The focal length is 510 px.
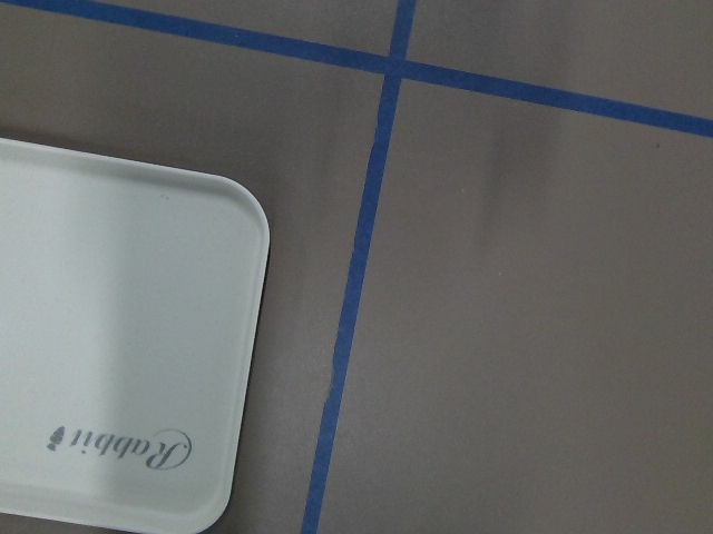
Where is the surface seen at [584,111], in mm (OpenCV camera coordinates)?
(135, -91, 305)

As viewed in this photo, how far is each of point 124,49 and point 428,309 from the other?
235mm

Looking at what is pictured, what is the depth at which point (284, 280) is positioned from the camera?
31.3cm

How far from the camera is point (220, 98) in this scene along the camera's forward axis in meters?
0.30

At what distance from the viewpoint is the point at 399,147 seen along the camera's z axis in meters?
0.30

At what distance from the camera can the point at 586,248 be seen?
31.5 cm

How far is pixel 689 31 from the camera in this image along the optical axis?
0.987 feet

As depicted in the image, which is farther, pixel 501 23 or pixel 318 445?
pixel 318 445

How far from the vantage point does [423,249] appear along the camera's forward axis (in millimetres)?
313

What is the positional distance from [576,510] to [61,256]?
0.36 m

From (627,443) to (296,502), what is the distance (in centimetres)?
21.7

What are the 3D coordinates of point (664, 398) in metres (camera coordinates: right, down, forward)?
(0.197, 0.086, 0.328)

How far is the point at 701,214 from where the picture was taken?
12.37 inches

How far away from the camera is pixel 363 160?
1.004ft

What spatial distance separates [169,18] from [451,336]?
9.89 inches

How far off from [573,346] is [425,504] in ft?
0.46

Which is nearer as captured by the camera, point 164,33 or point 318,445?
point 164,33

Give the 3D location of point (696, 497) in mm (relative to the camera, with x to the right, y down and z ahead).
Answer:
(224, 154, 337)

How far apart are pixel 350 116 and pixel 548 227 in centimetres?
13.7

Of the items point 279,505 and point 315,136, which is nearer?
point 315,136

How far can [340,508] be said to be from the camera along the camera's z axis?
0.33 m
